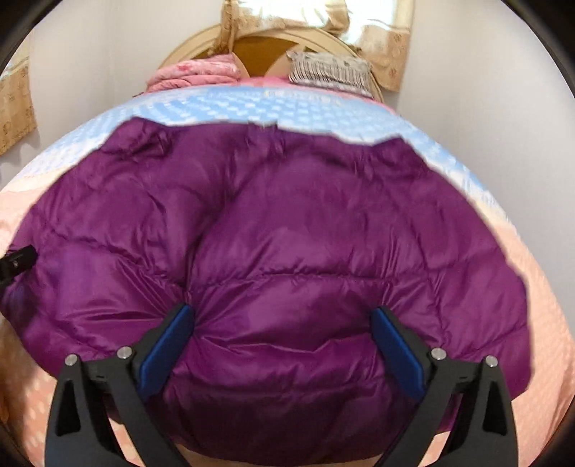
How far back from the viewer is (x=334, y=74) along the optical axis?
1062 mm

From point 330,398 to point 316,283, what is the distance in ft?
0.184

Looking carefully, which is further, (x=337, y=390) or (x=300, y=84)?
(x=300, y=84)

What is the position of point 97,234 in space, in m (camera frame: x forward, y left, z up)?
(0.109, 0.123, 0.007)

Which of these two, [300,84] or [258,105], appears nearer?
[258,105]

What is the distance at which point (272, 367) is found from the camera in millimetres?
86

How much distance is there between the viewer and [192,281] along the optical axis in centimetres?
11.0

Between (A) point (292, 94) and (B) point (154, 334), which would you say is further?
(A) point (292, 94)

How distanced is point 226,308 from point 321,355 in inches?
1.97

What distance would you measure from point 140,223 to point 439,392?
16.8 centimetres

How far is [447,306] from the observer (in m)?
0.103

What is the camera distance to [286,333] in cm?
9.4

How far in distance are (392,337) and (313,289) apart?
0.145ft

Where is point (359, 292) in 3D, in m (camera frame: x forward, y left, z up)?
(0.107, -0.040, -0.024)

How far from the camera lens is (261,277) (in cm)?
10.9

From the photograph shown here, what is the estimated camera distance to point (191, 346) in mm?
90

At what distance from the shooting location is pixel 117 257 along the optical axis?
103 millimetres
